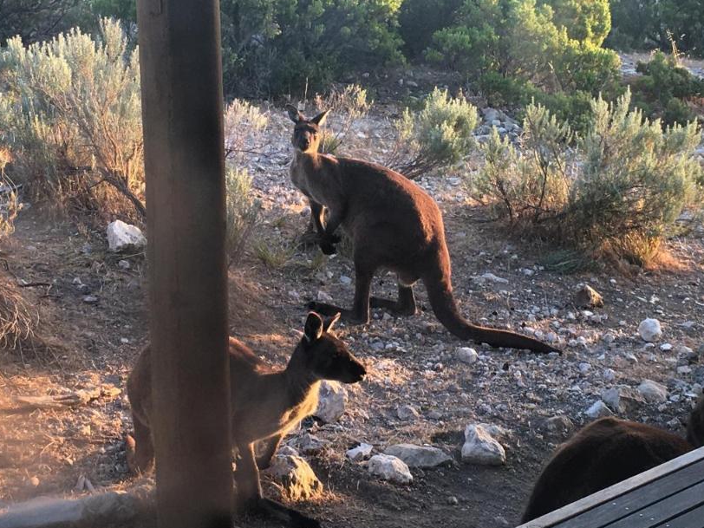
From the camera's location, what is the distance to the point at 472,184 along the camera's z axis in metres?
9.58

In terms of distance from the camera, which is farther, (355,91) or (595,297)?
(355,91)

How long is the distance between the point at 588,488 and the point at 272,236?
4.73 metres

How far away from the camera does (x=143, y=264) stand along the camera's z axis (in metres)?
7.28

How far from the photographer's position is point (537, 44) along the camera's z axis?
45.6 feet

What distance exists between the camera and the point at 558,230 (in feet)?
29.9

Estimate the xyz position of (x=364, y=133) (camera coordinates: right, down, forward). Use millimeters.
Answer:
(144, -1490, 11603)

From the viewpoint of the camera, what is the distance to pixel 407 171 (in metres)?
10.1

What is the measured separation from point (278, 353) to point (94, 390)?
4.63ft

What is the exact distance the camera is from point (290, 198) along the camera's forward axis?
9.47 meters

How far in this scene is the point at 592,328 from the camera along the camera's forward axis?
784 cm

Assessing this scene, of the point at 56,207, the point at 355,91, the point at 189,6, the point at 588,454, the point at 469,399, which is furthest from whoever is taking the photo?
the point at 355,91

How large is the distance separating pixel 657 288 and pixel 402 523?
445 cm

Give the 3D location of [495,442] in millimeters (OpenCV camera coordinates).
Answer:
(821, 1021, 5881)

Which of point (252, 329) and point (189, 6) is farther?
point (252, 329)

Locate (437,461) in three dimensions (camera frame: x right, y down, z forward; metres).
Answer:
(0.47, 1.10, 5.72)

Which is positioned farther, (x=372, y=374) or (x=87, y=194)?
(x=87, y=194)

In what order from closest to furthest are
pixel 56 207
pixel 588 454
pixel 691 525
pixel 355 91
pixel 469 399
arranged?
pixel 691 525 < pixel 588 454 < pixel 469 399 < pixel 56 207 < pixel 355 91

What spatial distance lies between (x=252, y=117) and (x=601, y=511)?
6.91 meters

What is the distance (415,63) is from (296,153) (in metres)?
7.18

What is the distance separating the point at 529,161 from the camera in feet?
31.1

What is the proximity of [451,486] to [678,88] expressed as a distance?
10.2m

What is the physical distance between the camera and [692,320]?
8.24 meters
